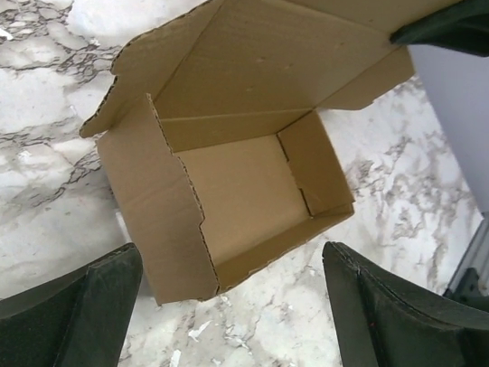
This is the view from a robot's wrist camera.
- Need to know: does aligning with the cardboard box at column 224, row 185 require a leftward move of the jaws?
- Yes.
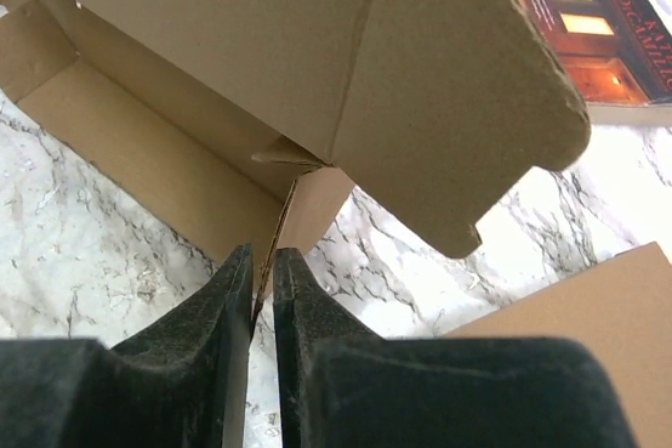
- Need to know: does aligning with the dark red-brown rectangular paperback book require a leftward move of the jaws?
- No.
